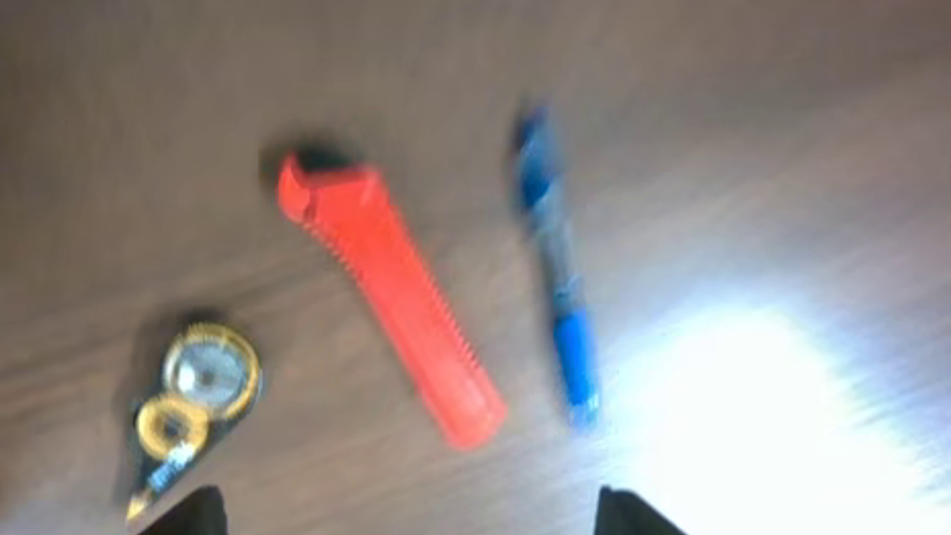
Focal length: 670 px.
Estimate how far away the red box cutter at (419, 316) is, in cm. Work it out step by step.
True size ≈ 13.8 cm
Edges: (316, 171), (497, 425)
Size in pixels = √((497 - 316)² + (425 - 171)²) = 312 px
Depth = focal length · true size / size in pixels = 670 · 13.8 / 312 = 29.6 cm
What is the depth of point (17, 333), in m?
0.285
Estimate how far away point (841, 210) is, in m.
0.305
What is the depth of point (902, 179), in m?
0.305
